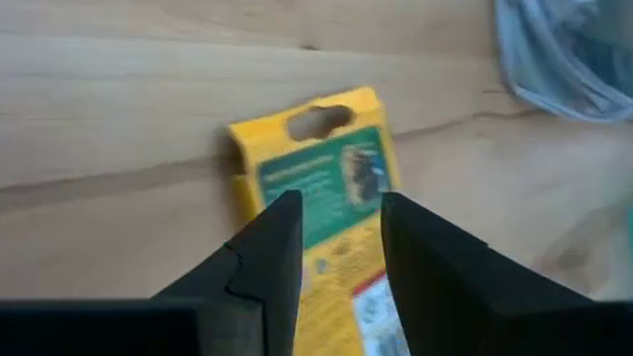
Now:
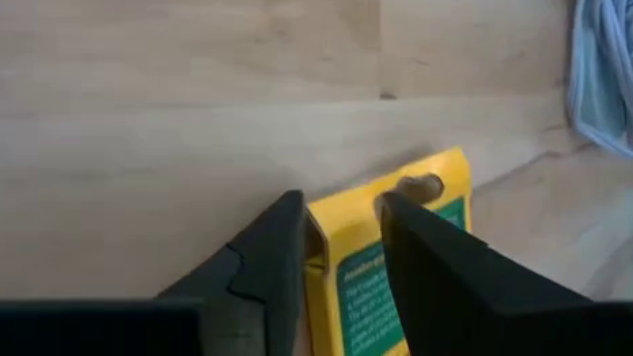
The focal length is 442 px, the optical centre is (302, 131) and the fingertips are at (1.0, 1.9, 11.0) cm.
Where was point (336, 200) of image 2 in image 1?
[255, 123]
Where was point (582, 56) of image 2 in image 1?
[507, 29]
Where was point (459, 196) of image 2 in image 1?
[372, 124]
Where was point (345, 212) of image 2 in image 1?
[263, 131]
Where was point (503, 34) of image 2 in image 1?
[420, 8]
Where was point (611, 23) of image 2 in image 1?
out of view
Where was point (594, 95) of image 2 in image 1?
[527, 64]
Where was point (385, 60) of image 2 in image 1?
[303, 19]
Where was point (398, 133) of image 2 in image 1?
[318, 77]
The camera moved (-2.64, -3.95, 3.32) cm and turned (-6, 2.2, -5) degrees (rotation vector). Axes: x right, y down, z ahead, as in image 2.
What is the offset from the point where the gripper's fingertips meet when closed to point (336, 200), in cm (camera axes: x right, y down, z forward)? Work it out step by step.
Same point in image 1: (255, 123)
Lens distortion: small
With the camera's turn undone = (255, 123) rotated by (6, -2.2, 5) degrees = (240, 71)
Shift in y = 71 - 200 = -129 px
Pixels from centre = 71 - 131 = -60 px
Depth = (focal length * move down - pixels from centre * move ahead) / shift = (442 * (-3.95) - (-60) * 3.32) / (-129) = (-1745.9 - (-199.2)) / (-129) = -1546.7 / (-129) = 12.0 cm
Right of the camera = (x - centre x) * depth / focal length = (336 - 302) * 12.0 / 442 = 0.9 cm
Down from the camera = (y - centre y) * depth / focal length = (200 - 131) * 12.0 / 442 = 1.9 cm
From the fingertips = (right, down, depth) - fingertips = (0.9, 1.9, 12.0) - (1.0, 1.9, 11.0) = (-0.1, 0.0, 1.0) cm
If I closed now, would that point be between the fingertips? maybe
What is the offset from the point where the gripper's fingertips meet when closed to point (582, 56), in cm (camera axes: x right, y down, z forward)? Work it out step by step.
Same point in image 1: (507, 29)
Lens distortion: small
With the camera's turn undone = (507, 29) rotated by (6, -2.2, 5) degrees = (502, -1)
Shift in x = 502 - 582 = -80 px
Pixels from centre = 502 - 302 = 200 px
Depth = (focal length * move right - pixels from centre * move ahead) / shift = (442 * (-2.64) - 200 * 3.32) / (-80) = (-1166.88 - 664) / (-80) = -1830.88 / (-80) = 22.9 cm
Right of the camera ≈ 14.7 cm
Down from the camera ≈ -3.9 cm
From the fingertips = (right, down, depth) - fingertips = (14.7, -3.9, 22.9) - (1.0, 1.9, 11.0) = (13.7, -5.8, 11.9) cm
If I closed now, would that point be between the fingertips? no
